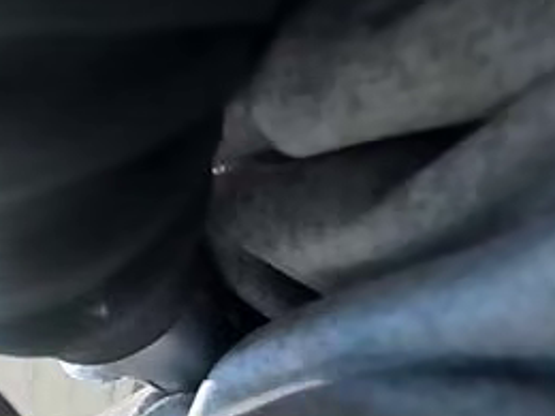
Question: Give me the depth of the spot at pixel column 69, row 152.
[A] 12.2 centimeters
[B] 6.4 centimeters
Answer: [B]

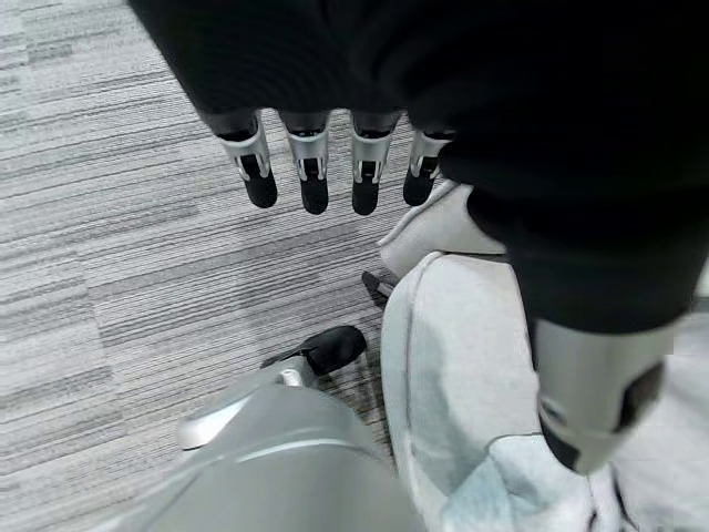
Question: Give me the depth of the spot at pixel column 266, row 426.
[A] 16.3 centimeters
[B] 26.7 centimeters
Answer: [A]

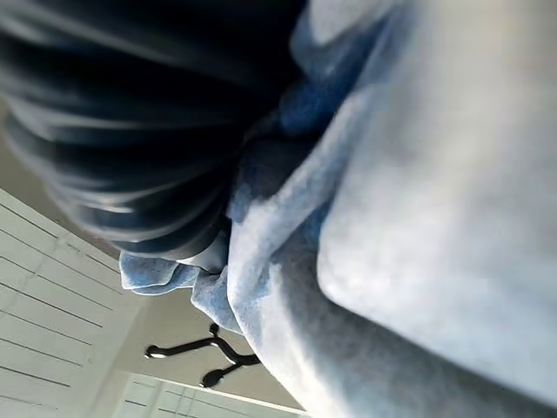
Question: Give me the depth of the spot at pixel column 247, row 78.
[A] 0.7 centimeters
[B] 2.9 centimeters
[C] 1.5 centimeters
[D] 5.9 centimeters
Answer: [D]

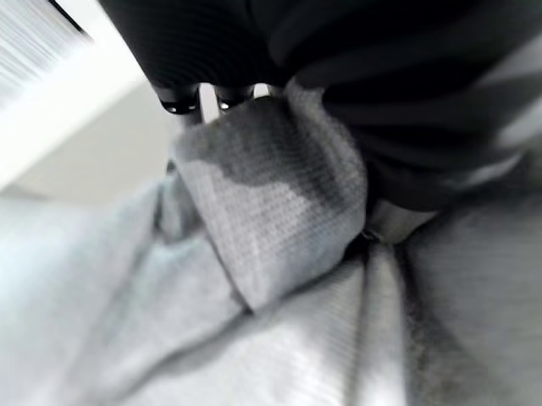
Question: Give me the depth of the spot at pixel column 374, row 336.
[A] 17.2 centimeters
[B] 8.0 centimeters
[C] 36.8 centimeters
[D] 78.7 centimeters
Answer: [B]

